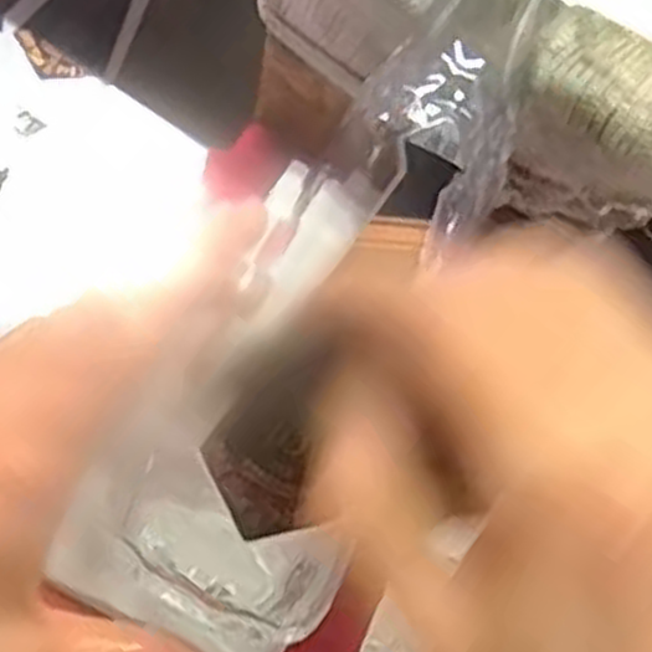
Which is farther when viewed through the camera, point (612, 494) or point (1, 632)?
point (1, 632)

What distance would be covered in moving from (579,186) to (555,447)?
0.14 metres

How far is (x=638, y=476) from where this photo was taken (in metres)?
0.15

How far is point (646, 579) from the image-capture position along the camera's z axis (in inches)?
5.85

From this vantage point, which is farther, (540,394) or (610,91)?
(610,91)

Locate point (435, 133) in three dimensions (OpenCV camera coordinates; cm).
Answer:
(2.6, -4.7, 23.3)

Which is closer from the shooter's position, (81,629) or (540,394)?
(540,394)

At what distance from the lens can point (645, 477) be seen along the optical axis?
0.496 feet

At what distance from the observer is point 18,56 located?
1.252ft

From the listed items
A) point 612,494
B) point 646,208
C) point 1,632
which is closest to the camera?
point 612,494

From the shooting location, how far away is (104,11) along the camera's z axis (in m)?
0.40

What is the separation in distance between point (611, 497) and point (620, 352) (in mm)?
28

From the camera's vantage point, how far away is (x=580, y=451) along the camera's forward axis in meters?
0.15

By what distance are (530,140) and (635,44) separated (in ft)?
0.12

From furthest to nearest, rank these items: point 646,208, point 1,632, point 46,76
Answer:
point 46,76 → point 646,208 → point 1,632

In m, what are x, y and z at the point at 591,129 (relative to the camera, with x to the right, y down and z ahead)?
(0.068, -0.051, 0.252)

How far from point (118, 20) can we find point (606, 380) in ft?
1.00

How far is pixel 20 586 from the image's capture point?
23.3cm

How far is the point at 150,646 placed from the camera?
246mm

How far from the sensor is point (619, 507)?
0.492ft

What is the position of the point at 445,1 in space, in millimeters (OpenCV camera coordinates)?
(31, -85, 253)
